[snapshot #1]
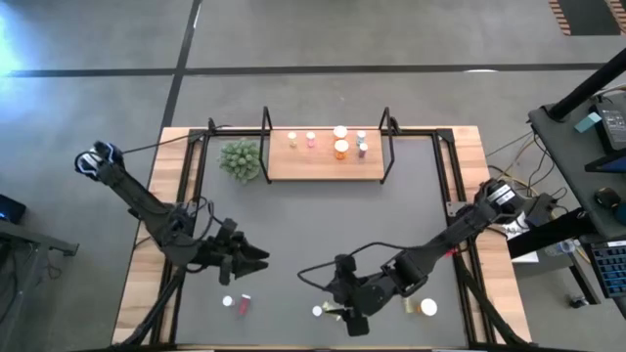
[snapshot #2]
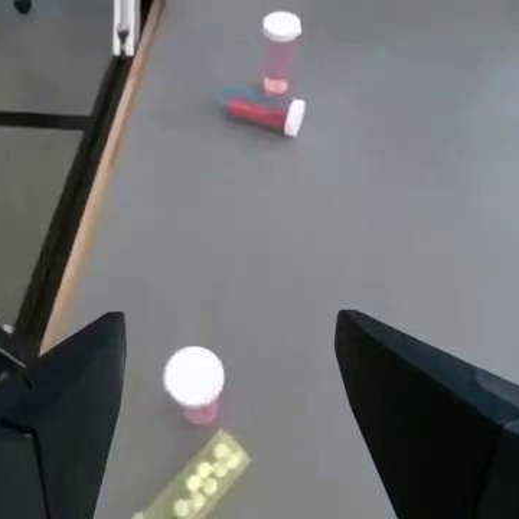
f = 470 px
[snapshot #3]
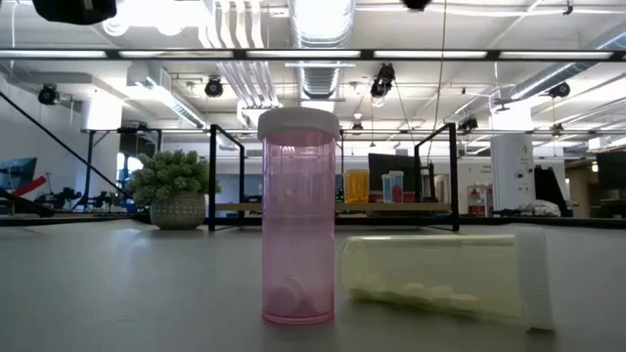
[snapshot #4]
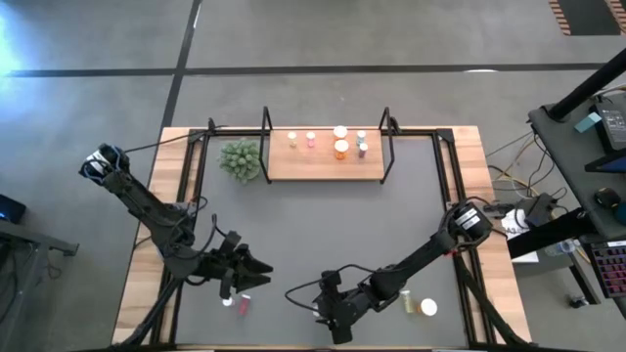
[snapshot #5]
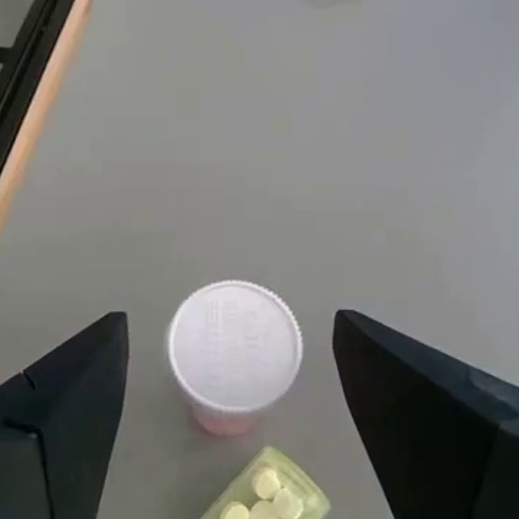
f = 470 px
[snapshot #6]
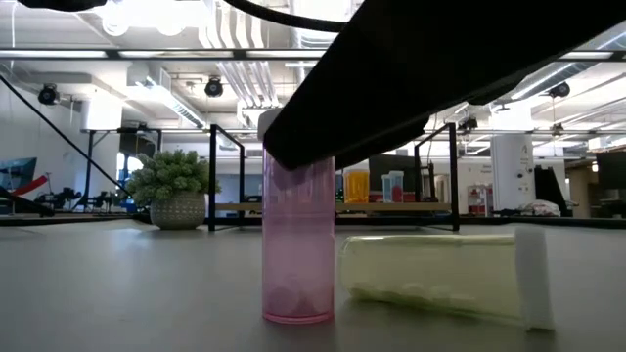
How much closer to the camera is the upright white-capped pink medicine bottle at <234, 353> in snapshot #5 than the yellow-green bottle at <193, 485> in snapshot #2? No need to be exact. 14 cm
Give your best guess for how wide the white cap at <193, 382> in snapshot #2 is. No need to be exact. 3 cm
